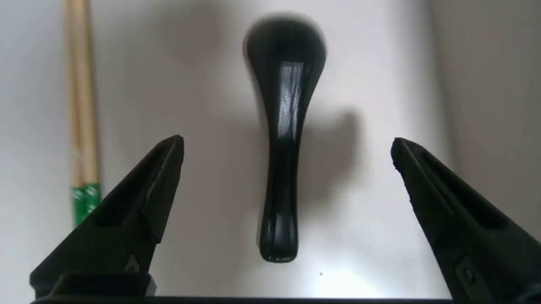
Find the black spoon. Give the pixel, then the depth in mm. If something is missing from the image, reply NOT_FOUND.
[283, 135], 163 mm
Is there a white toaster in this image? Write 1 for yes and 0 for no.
0
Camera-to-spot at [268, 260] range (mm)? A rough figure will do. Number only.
162
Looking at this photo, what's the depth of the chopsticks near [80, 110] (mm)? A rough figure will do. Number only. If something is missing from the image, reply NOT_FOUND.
165
